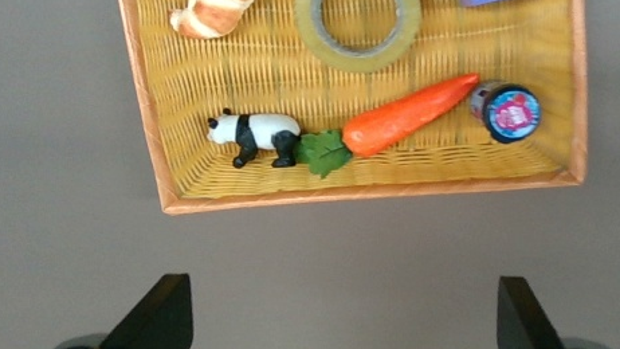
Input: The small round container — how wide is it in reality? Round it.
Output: About 5 cm.
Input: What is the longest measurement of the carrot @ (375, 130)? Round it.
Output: About 14 cm.
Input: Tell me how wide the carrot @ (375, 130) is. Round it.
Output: About 3 cm.
